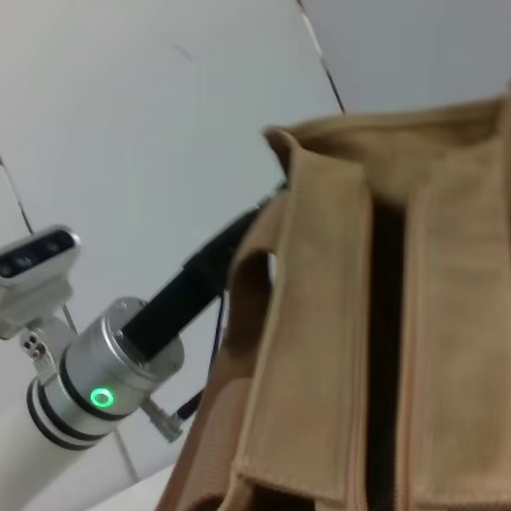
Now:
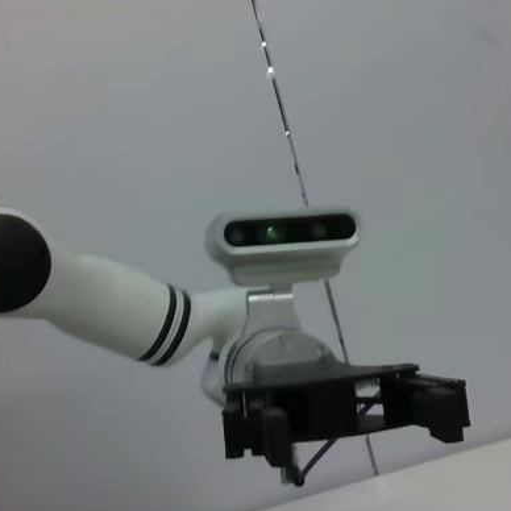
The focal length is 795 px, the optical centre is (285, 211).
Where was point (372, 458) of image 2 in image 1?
[129, 466]
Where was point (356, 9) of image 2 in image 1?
[53, 33]
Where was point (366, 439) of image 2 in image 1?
[121, 447]
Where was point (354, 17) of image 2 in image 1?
[53, 40]
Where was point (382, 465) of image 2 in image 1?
[140, 470]
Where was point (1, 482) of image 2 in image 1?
out of view
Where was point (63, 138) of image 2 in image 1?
out of view
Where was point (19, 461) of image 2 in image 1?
out of view
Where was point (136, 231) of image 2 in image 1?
out of view
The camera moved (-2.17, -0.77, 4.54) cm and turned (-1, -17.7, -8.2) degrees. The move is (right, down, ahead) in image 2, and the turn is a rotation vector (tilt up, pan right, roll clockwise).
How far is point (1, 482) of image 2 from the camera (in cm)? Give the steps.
Match in image 1: out of view, so can't triangulate
Depth ~ 80.4 cm
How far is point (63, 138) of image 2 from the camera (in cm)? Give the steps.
Match in image 1: out of view, so can't triangulate
Depth ~ 81.1 cm
